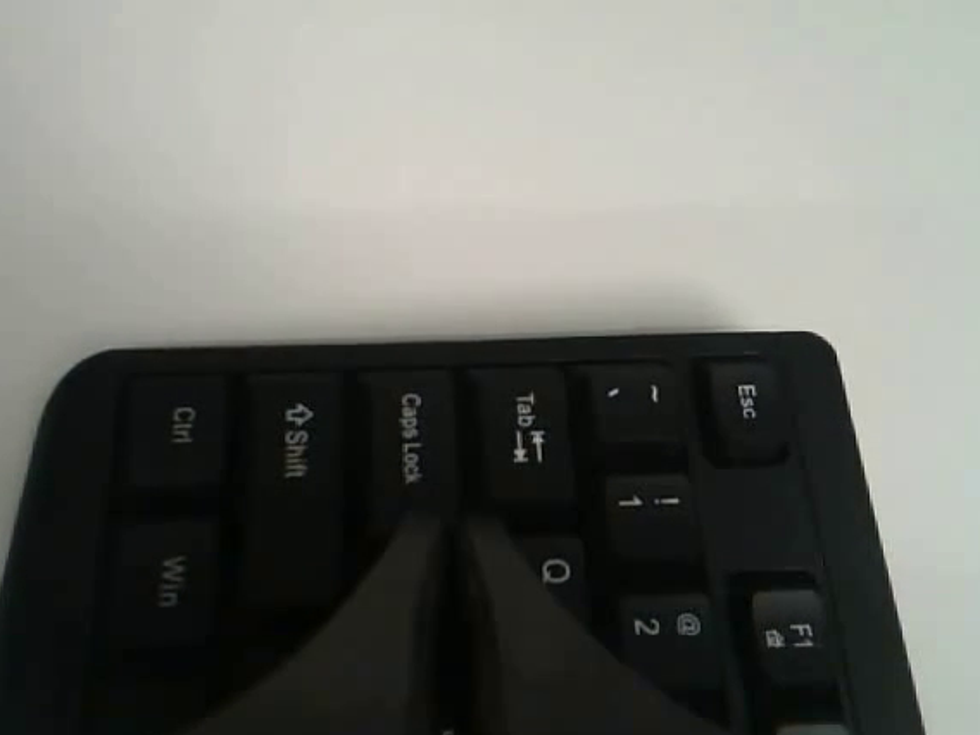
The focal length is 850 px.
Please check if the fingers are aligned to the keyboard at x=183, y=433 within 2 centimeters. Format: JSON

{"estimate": false}

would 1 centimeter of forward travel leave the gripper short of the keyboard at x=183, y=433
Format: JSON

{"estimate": true}

